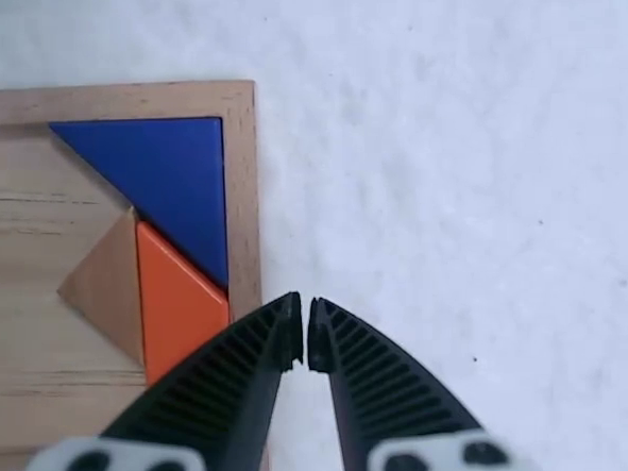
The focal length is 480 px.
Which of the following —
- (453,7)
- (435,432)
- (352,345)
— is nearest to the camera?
(435,432)

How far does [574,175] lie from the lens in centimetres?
14.5

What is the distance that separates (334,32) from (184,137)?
53 millimetres

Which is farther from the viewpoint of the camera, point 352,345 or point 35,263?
point 35,263

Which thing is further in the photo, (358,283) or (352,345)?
(358,283)

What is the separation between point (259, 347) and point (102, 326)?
0.059 m

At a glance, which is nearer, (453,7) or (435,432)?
(435,432)

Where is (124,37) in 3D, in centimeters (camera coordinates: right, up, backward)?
(-5.5, 5.8, -14.2)

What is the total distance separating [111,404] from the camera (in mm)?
155

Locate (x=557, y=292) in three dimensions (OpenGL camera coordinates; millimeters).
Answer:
(76, -18, -149)

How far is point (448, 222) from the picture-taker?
0.147m

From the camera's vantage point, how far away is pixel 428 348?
152 mm

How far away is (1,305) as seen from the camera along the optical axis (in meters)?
0.151

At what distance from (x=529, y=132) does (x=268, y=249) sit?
3.42 inches

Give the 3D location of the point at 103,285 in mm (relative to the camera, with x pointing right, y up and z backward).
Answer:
(-61, -14, -140)

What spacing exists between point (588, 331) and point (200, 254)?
123mm

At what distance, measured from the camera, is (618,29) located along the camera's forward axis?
0.140 metres

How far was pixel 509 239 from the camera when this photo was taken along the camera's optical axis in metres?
0.147

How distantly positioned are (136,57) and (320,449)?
134 millimetres

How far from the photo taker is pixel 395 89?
0.143 m

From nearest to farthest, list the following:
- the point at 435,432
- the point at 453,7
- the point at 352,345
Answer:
the point at 435,432 < the point at 352,345 < the point at 453,7

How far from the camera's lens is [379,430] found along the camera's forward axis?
8.3 cm

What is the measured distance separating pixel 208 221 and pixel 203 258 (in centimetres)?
1.1
